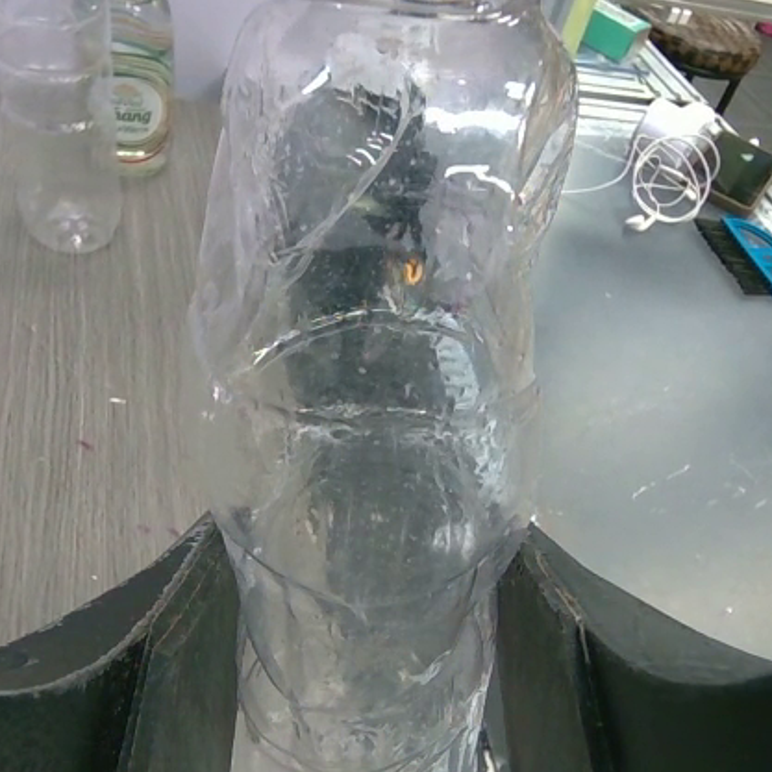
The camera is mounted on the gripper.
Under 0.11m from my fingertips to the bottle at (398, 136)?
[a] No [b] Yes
b
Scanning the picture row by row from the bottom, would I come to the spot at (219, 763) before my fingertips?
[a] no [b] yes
b
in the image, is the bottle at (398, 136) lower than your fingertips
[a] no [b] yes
a
